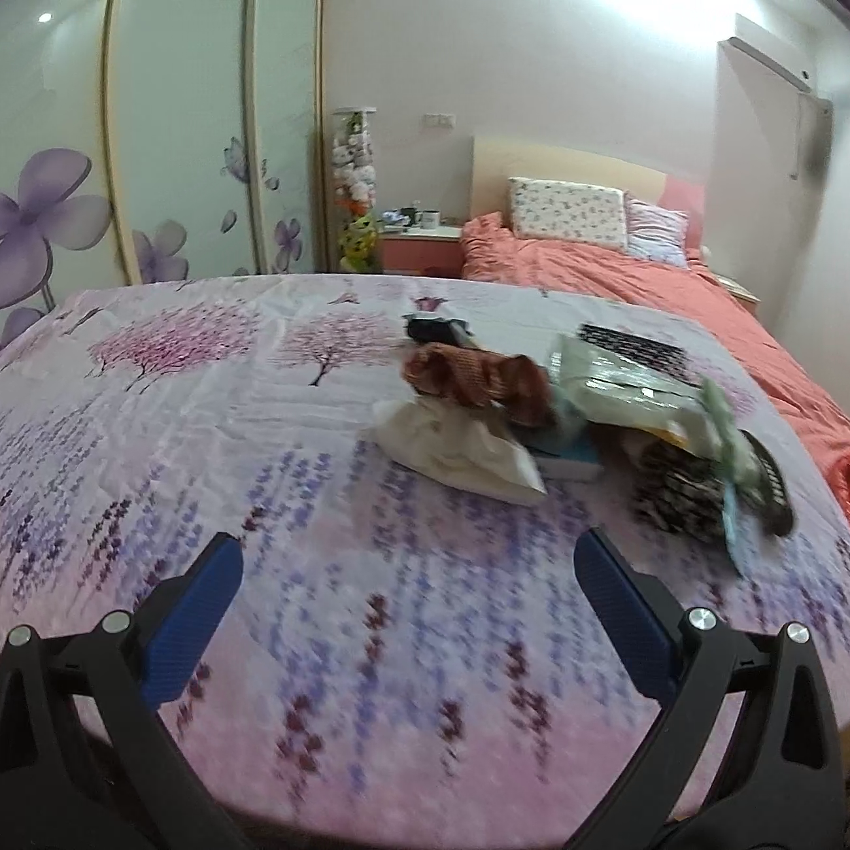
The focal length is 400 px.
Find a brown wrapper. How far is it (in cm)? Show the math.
Pixel: (472, 380)
Edges: (404, 361), (552, 398)
Apparent size = √((552 − 404)² + (398 − 361)²) = 153 px
Real size ≈ 8.8 cm
Depth = focal length × real size / apparent size = 400 × 8.8 / 153 = 23.0 cm
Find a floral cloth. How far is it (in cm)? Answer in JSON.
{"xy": [282, 458], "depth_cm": 25.7}
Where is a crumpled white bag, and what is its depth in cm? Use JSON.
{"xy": [465, 452], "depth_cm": 22.5}
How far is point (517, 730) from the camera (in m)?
0.132
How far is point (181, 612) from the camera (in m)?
0.073
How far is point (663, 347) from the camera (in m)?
0.256
